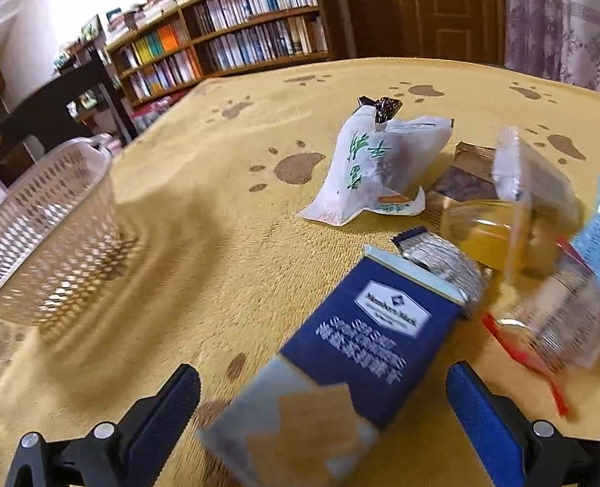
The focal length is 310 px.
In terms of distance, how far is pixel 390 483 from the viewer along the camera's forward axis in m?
0.09

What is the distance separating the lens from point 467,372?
8.7 centimetres

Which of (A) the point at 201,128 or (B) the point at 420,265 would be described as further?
(A) the point at 201,128

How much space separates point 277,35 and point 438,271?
1.70 meters

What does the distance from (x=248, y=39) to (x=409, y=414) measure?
1838 mm

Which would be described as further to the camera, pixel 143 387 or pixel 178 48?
pixel 178 48

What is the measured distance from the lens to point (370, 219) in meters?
0.18

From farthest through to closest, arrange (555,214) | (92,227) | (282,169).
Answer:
1. (282,169)
2. (92,227)
3. (555,214)

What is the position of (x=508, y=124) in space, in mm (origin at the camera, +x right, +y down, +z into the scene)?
(196, -123, 230)

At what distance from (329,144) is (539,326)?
0.21 meters

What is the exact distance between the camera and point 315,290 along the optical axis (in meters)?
0.15

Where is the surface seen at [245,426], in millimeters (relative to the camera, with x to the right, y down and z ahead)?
(-22, 69, 101)

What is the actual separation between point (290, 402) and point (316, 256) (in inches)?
3.36

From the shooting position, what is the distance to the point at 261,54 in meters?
1.49

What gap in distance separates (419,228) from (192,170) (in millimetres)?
212

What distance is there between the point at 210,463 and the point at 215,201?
17.9 centimetres

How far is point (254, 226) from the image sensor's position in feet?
0.66

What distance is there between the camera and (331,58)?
4.405 ft

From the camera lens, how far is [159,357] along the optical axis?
14.8 centimetres

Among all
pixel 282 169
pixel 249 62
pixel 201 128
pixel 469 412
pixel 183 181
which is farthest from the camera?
pixel 249 62

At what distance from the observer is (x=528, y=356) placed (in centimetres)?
9.0

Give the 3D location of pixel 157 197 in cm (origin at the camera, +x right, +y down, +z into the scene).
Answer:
(-12.9, -4.4, 25.5)

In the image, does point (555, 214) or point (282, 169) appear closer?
point (555, 214)
